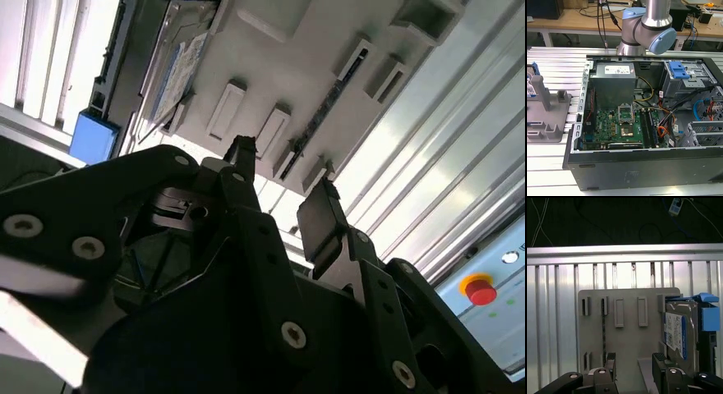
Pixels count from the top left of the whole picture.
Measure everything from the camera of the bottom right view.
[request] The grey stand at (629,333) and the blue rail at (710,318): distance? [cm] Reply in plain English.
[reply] Estimated: 17.7 cm.
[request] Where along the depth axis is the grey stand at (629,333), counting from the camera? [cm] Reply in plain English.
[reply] About 32.5 cm.
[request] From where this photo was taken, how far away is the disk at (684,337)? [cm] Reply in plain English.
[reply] Estimated at 21.4 cm.
